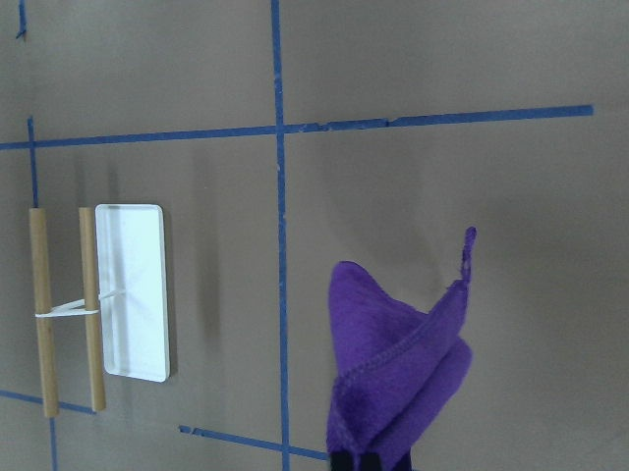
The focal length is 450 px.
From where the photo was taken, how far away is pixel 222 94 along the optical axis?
0.559 metres

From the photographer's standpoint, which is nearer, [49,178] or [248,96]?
[248,96]

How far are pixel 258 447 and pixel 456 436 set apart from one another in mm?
250

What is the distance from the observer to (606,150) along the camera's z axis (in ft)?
1.403

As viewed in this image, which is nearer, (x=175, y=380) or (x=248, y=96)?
(x=248, y=96)

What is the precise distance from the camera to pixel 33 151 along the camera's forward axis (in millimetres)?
673

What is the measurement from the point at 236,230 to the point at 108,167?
0.214 m

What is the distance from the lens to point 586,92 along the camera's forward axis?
0.429 meters

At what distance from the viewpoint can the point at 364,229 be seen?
51.4 centimetres

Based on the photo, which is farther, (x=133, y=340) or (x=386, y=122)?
(x=133, y=340)

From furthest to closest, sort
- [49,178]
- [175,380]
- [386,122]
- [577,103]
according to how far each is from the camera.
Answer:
[49,178]
[175,380]
[386,122]
[577,103]

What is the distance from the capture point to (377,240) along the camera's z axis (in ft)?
1.672

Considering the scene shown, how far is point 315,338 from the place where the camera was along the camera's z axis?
1.791ft

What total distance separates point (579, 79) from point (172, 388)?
0.605 meters

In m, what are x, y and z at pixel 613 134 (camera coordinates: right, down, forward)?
(0.279, -0.093, 0.425)

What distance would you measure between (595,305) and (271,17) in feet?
1.526

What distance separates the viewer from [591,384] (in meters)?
0.450

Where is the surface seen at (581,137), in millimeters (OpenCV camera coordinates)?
(254, -92, 434)

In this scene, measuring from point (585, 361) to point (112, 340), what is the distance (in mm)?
593

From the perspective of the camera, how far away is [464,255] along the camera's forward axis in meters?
0.474

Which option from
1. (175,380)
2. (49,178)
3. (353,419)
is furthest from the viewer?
(49,178)

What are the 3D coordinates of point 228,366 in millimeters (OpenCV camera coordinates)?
(-113, 173, 591)

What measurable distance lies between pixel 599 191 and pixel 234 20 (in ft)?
1.447
